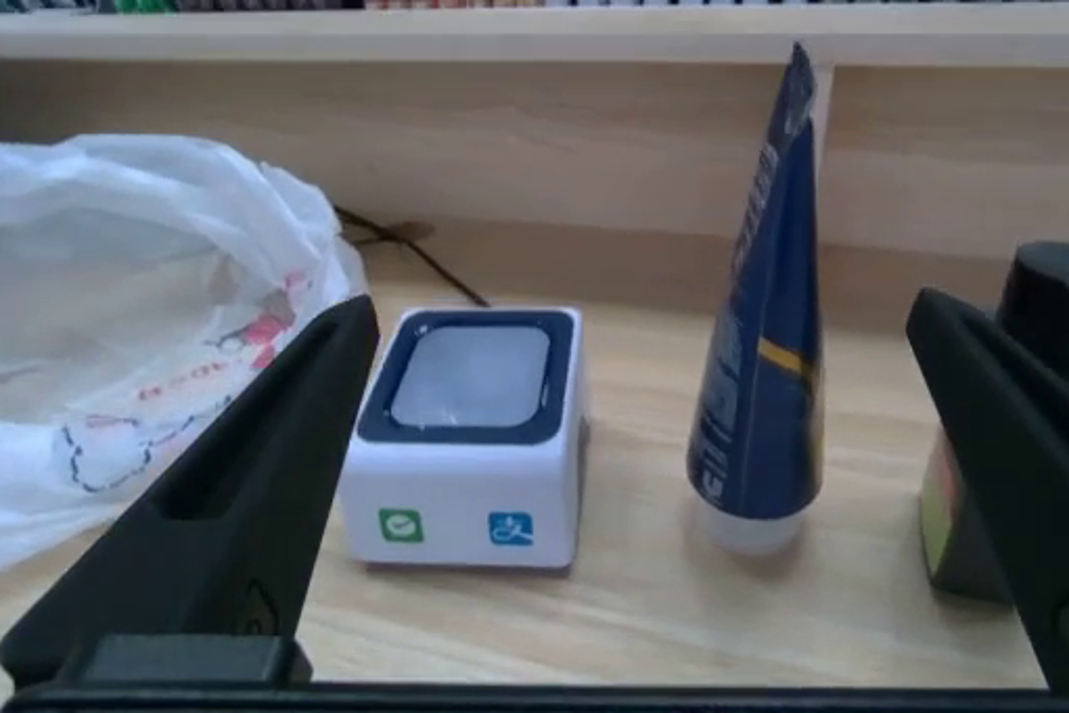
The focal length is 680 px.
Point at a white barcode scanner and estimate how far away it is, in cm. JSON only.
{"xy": [469, 440], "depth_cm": 28.0}
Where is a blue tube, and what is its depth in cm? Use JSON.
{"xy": [762, 323], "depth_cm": 22.5}
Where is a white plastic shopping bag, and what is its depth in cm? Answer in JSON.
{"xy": [99, 323], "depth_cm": 48.5}
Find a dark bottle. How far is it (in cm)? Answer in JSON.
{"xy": [1061, 310], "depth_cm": 21.2}
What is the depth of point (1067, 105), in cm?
45.9
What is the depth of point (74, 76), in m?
0.658
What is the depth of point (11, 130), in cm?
72.4
